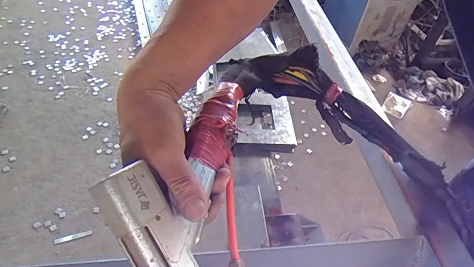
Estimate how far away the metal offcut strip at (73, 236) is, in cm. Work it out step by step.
Edge pixels: (53, 242), (92, 232)
True span: about 15.6 cm
Span in pixels = sqrt((92 - 53)^2 + (242 - 232)^2) = 40 px
Focal length: about 310 px
Distance = focal length * true span / span in pixels = 310 * 15.6 / 40 = 120.9 cm
